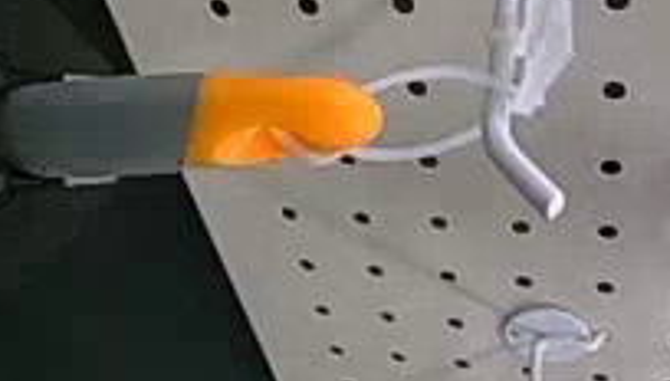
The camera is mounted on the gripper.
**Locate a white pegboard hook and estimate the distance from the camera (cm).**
<510, 4>, 12.8 centimeters

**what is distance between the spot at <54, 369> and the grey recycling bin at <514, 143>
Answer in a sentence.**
I can't see the grey recycling bin here.

